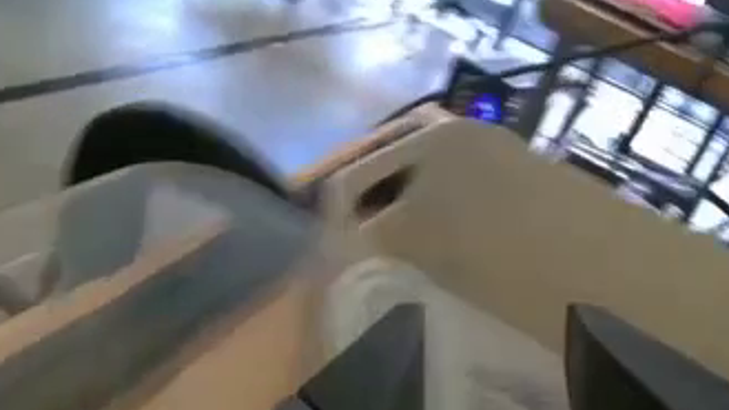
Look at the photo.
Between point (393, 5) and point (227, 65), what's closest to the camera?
Point (227, 65)
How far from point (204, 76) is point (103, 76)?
About 0.38 m
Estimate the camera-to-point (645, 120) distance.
About 2.93 m
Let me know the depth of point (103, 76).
About 2.35 m
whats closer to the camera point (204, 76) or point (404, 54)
Point (204, 76)
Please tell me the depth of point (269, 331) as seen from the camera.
About 0.24 m
